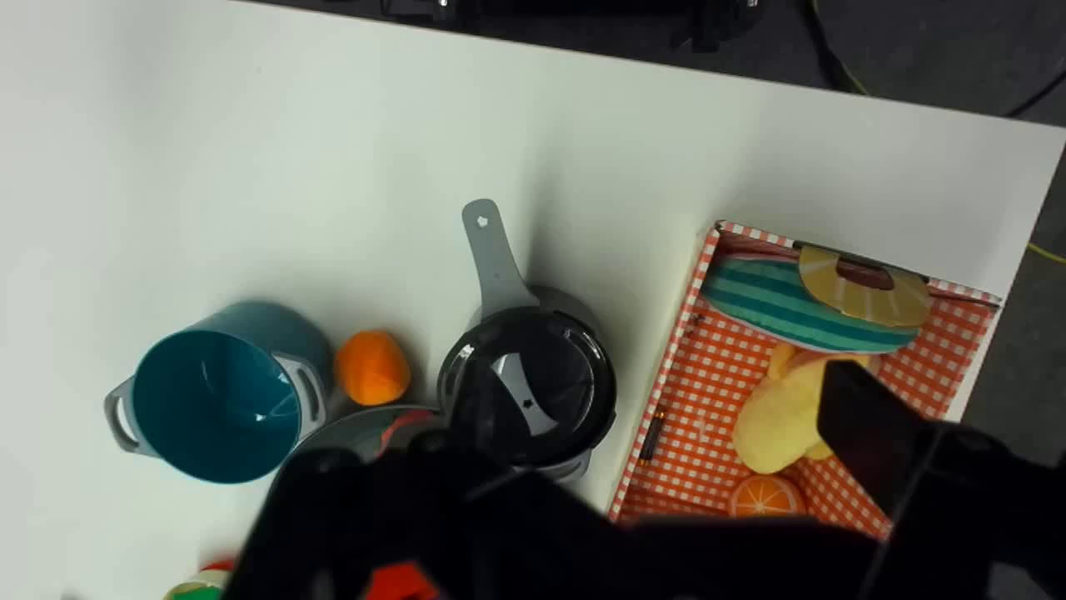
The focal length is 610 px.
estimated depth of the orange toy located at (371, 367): 17.4 in
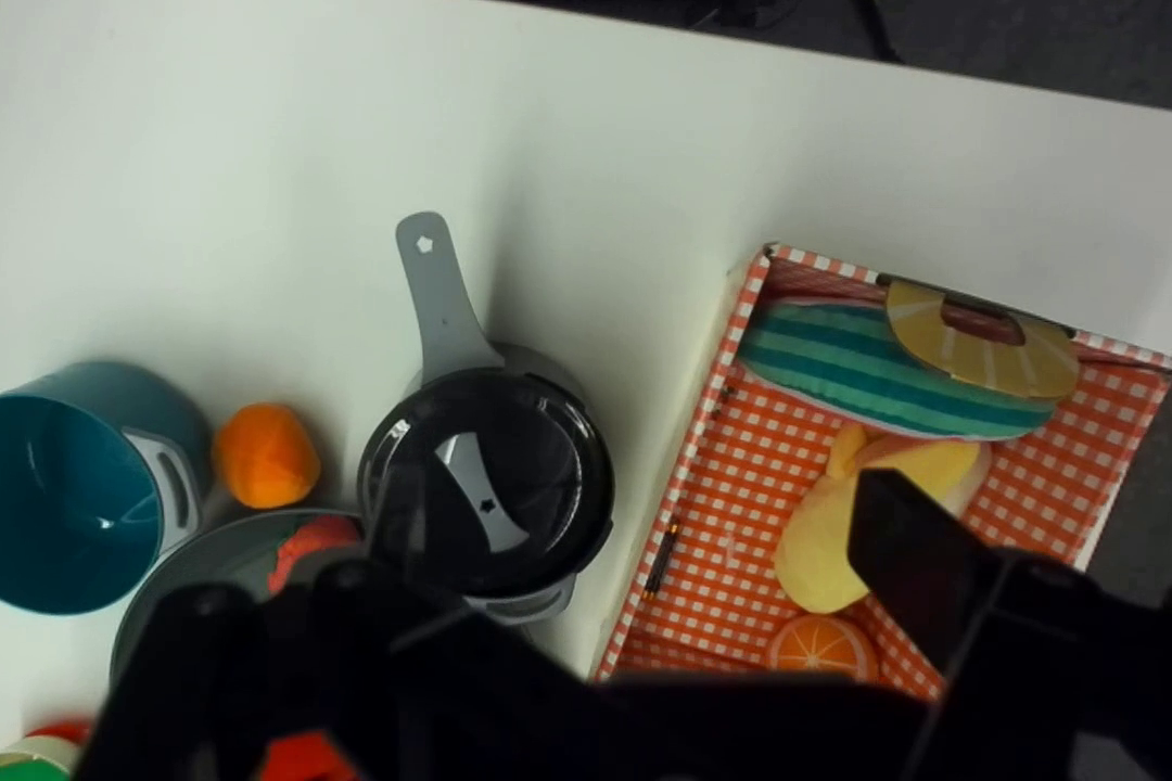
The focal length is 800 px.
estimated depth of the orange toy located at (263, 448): 16.0 in
